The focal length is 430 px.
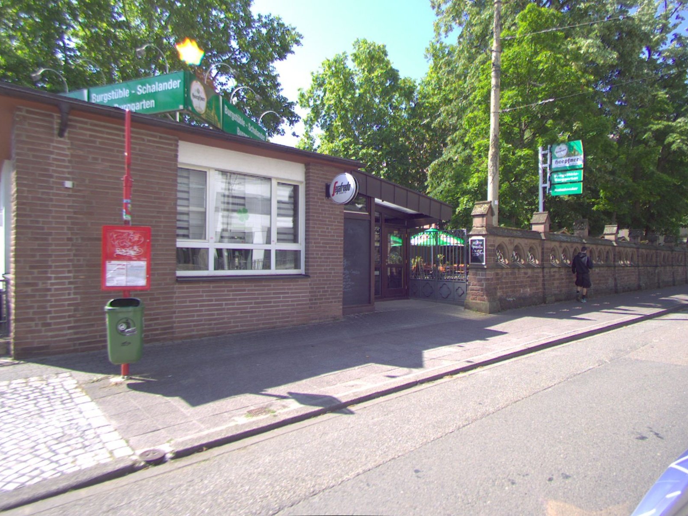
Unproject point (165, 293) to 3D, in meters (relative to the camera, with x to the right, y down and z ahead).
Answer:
(-2.88, 0.54, 6.87)

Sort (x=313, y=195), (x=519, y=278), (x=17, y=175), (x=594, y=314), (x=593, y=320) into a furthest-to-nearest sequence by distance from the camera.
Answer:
(x=519, y=278)
(x=594, y=314)
(x=593, y=320)
(x=313, y=195)
(x=17, y=175)

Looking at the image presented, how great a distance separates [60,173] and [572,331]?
9.44m

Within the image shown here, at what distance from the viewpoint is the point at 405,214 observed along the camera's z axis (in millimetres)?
13060

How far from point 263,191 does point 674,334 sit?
8936mm

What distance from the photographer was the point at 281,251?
10187 mm

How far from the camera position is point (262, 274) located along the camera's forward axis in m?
8.28

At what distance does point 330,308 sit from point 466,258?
4.61m

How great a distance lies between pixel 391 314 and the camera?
1000cm

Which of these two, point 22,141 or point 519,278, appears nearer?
point 22,141

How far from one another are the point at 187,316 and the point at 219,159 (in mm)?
2722

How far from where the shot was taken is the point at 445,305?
11.7 metres

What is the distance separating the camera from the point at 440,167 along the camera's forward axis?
79.5 feet

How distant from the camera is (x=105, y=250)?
4.97 meters

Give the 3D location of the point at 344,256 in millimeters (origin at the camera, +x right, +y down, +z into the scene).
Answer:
(3, -30, 9565)

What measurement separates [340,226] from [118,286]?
5.13 m

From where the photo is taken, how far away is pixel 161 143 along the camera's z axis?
6.83 metres

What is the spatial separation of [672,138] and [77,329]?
33.2 meters

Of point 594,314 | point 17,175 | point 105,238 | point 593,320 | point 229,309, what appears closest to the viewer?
point 105,238

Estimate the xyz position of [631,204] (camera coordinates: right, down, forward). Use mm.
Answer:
(20160, -3589, 30121)

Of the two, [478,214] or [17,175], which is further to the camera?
[478,214]

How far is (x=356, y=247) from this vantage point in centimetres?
1015

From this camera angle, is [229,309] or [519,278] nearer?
[229,309]
